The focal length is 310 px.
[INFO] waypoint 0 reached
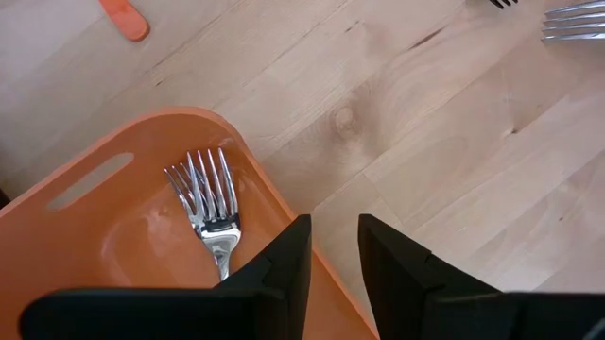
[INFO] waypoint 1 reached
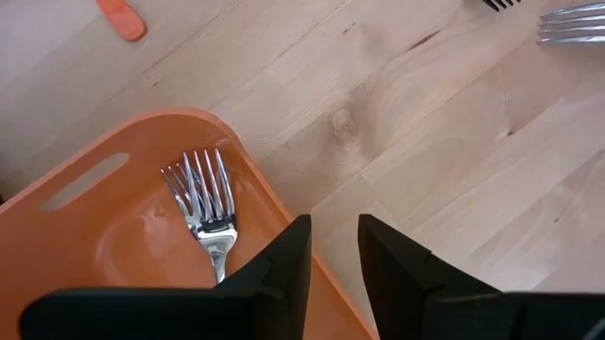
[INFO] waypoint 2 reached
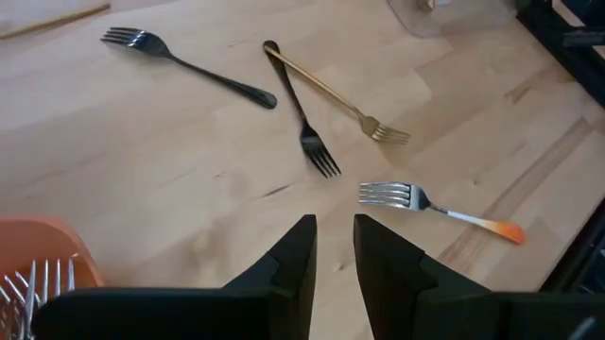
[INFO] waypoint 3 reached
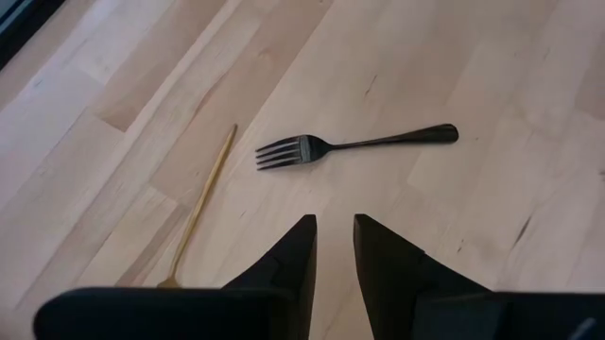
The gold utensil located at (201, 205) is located 0.175 m from the end effector's fingertips.
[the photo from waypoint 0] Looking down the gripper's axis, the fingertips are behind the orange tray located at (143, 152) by 0.053 m.
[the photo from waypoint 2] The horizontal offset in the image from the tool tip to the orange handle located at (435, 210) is 0.122 m right.
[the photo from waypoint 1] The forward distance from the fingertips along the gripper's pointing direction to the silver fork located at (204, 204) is 0.081 m.
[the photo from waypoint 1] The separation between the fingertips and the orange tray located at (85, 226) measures 0.159 m.
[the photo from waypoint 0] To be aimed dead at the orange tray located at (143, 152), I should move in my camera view up.
